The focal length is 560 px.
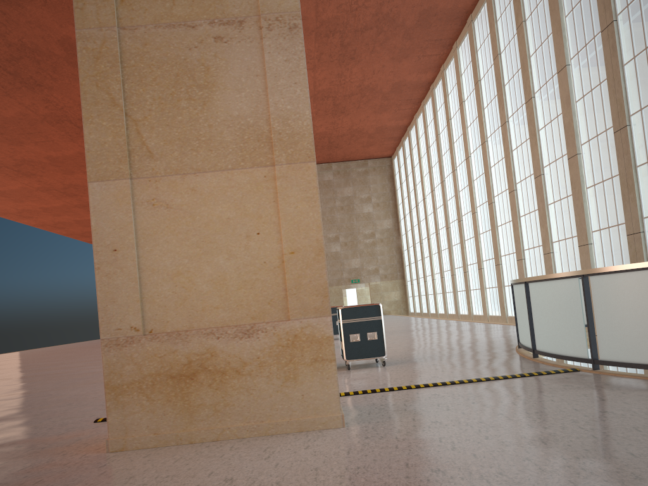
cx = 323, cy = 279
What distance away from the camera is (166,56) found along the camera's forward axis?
7.52m

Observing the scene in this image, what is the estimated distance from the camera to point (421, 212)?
50.5 m

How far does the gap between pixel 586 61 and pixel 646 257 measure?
7.74 metres

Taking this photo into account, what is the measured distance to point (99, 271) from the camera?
24.0ft

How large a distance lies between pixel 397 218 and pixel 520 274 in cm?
3428

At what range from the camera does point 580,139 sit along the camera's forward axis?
70.3 feet

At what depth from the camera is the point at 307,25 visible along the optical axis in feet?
103

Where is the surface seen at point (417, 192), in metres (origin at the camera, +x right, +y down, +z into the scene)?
(8.59, -8.01, 51.17)

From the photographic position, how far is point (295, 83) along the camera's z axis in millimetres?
7518

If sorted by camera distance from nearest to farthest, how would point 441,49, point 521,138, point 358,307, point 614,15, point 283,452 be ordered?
1. point 283,452
2. point 358,307
3. point 614,15
4. point 521,138
5. point 441,49

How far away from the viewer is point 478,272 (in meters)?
35.2

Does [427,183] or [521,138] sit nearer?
[521,138]

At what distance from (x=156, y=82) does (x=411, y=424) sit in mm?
5595

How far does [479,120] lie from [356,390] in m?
25.9

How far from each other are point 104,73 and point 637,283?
329 inches

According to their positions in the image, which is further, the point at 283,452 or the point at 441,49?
the point at 441,49

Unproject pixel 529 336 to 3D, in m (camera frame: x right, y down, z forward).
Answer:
(4.57, 1.26, 12.46)

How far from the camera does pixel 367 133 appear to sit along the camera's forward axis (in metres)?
52.5

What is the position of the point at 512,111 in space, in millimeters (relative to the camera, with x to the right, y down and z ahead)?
(9319, -8290, 27627)

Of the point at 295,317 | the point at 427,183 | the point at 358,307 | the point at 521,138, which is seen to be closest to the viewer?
the point at 295,317

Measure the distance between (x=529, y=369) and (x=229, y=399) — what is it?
621 cm

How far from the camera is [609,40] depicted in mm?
18670

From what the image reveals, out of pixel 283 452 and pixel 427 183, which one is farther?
pixel 427 183
